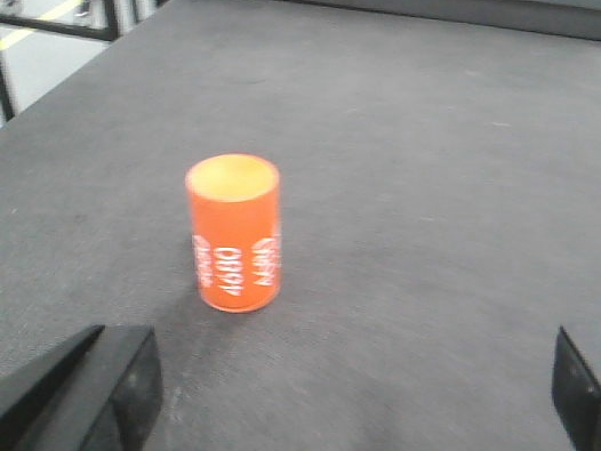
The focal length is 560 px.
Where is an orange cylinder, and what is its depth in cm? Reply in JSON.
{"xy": [232, 187], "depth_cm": 27.8}
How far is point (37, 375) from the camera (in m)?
0.090
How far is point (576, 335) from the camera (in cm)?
10.3
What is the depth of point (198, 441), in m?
0.251
